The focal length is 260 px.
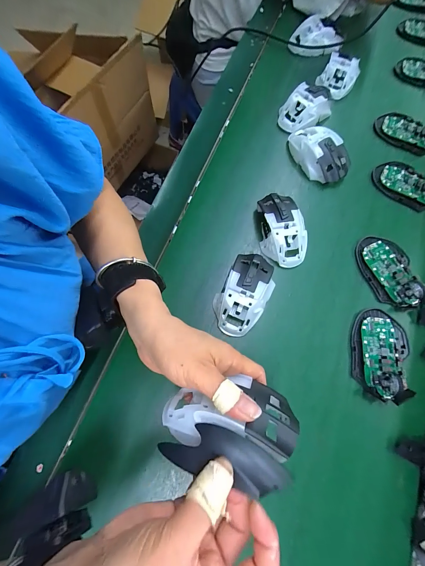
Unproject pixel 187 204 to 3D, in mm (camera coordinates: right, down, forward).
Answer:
(-40, -127, 414)

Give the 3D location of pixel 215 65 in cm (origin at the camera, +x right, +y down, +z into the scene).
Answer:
(0.9, -60.2, 70.9)

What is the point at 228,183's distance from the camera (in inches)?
16.97

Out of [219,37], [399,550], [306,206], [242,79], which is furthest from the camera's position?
[219,37]

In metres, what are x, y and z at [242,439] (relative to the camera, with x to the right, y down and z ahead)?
(0.022, 0.115, 0.190)

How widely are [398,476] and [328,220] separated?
346 millimetres

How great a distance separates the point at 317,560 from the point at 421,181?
52.6 centimetres

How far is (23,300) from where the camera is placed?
18.6cm

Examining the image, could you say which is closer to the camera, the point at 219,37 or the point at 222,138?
the point at 222,138

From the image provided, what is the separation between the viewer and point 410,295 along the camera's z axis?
1.146ft

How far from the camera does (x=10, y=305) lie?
17.8 centimetres

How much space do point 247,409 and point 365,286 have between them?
0.907 ft

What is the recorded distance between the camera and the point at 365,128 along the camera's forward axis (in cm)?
46.3

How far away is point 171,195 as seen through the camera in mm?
406

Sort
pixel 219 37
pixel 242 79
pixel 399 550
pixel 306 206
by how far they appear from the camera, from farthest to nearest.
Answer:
1. pixel 219 37
2. pixel 242 79
3. pixel 306 206
4. pixel 399 550

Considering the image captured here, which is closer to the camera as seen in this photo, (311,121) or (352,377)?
(352,377)

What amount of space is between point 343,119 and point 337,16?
0.915 ft

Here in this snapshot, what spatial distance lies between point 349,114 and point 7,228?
56.4 cm

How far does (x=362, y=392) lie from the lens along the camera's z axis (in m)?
0.328

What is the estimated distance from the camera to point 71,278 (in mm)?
232

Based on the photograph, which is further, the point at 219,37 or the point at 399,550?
the point at 219,37

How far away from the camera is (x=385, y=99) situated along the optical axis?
477mm

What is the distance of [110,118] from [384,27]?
783 millimetres
